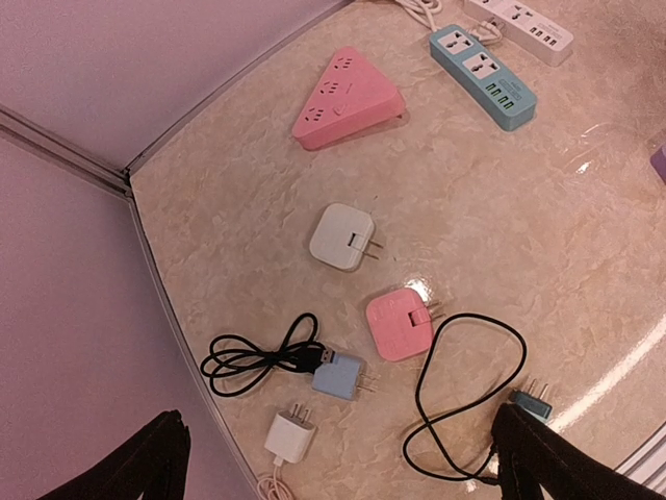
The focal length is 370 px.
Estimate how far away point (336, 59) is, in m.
0.434
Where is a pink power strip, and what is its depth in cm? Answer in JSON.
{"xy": [352, 98], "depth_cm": 39.6}
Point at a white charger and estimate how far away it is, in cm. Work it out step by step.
Location: (340, 240)
Opposite edges: (337, 267), (359, 211)
Span in the image = sqrt((359 - 337)**2 + (267 - 211)**2) = 60 px
Physical span ~ 6.4 cm
Depth = focal length * physical span / span in the image = 370 * 6.4 / 60 = 39.5 cm
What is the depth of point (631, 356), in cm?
27.6
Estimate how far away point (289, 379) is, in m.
0.382
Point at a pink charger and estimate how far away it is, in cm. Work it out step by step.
Location: (399, 317)
Opposite edges: (389, 292), (412, 355)
Span in the image = sqrt((412 - 389)**2 + (355 - 292)**2) = 67 px
Physical span ~ 6.5 cm
Depth = focal length * physical span / span in the image = 370 * 6.5 / 67 = 35.9 cm
